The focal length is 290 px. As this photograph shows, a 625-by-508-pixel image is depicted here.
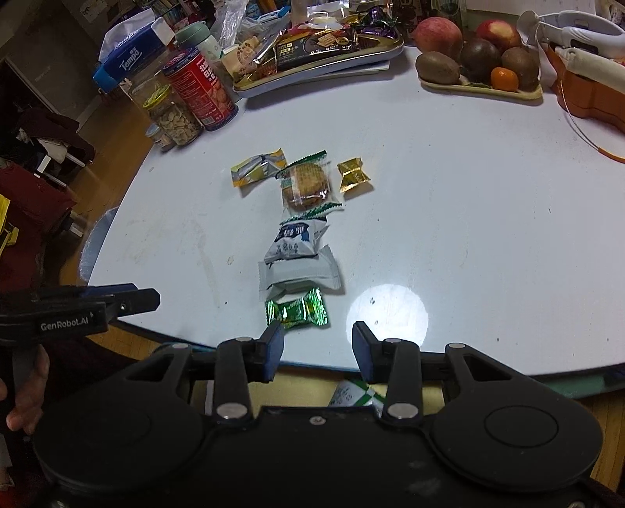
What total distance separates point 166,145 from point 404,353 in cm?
61.3

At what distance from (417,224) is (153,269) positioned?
355 millimetres

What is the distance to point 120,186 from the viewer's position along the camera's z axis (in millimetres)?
1452

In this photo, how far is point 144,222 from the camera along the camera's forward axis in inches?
17.17

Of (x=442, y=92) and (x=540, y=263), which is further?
(x=442, y=92)

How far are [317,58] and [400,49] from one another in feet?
0.440

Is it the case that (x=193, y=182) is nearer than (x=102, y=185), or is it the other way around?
(x=193, y=182)

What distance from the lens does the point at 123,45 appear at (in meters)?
0.344

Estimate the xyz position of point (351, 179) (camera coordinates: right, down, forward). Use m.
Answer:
(0.033, -0.083, 0.303)

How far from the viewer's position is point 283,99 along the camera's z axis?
454 mm

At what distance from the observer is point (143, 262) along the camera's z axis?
0.390 metres

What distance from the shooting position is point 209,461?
0.134 feet

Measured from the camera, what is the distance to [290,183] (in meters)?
0.317

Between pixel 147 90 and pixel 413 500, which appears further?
pixel 147 90

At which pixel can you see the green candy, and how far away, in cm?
(297,311), 25.5 cm

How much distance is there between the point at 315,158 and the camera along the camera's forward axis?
33.4 centimetres

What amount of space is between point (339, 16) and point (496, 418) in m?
0.582

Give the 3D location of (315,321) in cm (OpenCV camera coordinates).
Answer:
(-0.4, 5.6, 25.1)
